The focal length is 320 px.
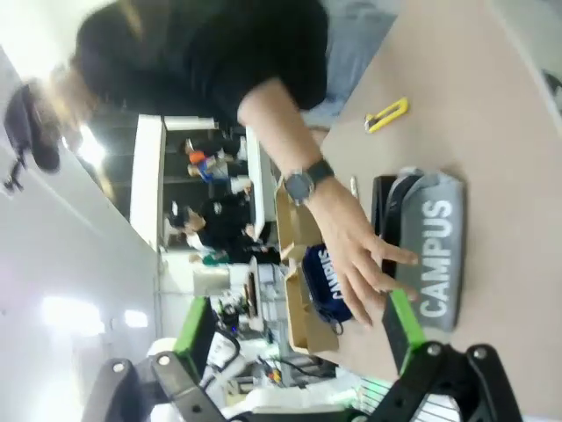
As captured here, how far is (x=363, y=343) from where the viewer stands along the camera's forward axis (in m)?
0.646

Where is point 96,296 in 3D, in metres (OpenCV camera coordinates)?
(-2.082, 0.897, 3.069)

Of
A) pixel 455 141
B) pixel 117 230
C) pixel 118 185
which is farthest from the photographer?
pixel 118 185

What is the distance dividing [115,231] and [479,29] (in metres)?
4.566

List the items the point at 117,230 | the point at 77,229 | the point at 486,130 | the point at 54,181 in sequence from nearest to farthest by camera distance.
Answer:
1. the point at 486,130
2. the point at 54,181
3. the point at 77,229
4. the point at 117,230

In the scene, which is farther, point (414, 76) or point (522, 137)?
point (414, 76)

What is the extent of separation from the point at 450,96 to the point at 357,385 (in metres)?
0.943

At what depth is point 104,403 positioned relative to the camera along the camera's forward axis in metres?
0.073

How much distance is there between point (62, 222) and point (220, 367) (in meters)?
2.281

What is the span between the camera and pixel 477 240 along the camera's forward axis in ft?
1.097

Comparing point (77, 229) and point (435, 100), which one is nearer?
point (435, 100)

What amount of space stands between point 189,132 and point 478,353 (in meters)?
7.063

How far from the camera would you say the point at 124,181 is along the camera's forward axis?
225.81 inches

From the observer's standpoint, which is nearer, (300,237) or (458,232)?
(458,232)

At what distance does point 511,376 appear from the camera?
0.845 ft

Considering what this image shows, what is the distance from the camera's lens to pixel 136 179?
19.570 feet

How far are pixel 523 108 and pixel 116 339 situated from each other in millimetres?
4310

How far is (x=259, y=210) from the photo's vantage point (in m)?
2.191

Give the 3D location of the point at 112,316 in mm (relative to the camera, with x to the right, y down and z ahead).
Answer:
(-2128, 1252, 3483)

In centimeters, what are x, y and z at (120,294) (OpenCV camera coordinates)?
(-222.2, 108.0, 391.3)

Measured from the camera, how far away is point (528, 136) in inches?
9.73

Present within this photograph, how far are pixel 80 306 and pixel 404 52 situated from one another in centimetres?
331.6

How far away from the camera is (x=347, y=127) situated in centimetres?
69.4
